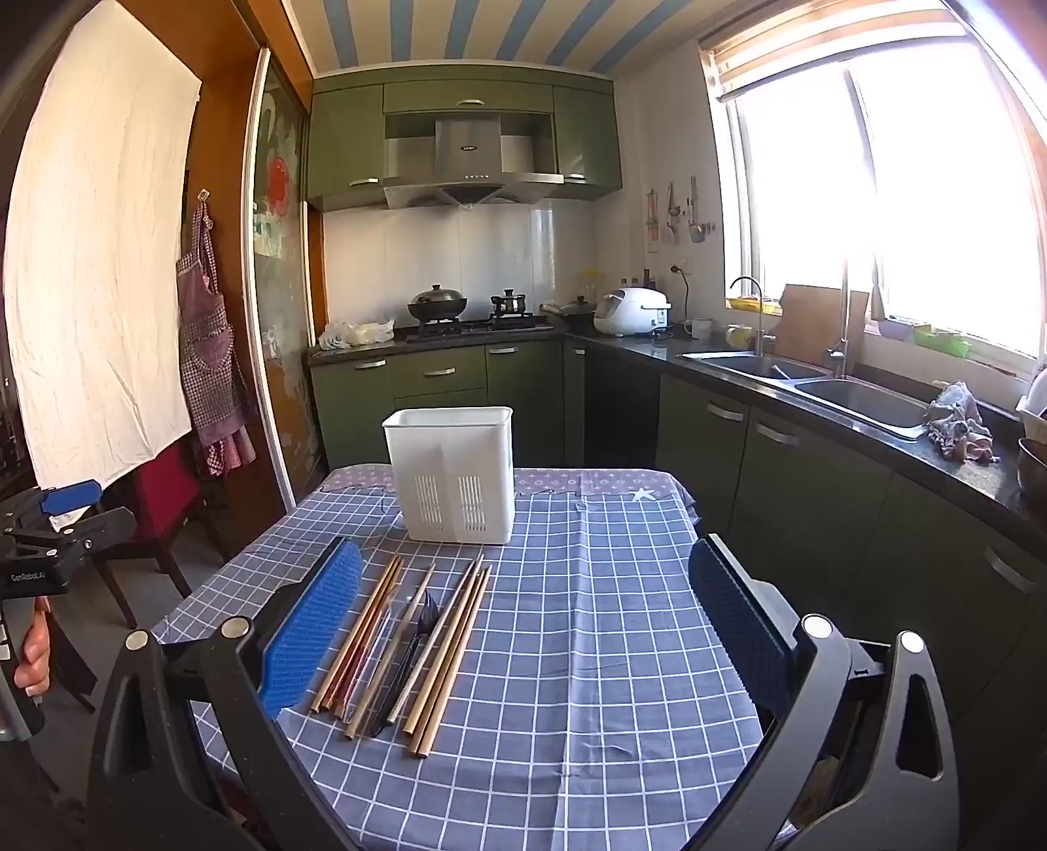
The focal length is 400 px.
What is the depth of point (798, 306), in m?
1.122
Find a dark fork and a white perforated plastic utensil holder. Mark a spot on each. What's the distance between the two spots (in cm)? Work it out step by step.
Dark fork: pixel (430, 613), depth: about 36.6 cm
White perforated plastic utensil holder: pixel (452, 456), depth: about 43.7 cm
Gap in the image plane: about 15.4 cm
Depth gap = 43.7 - 36.6 = 7.1 cm
Distance = sqrt(gap in the image plane^2 + depth gap^2) = sqrt(15.4^2 + 7.1^2) = 17.0 cm
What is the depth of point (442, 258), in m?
2.224
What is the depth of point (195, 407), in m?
1.070
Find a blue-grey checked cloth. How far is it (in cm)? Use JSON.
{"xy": [601, 716], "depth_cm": 24.7}
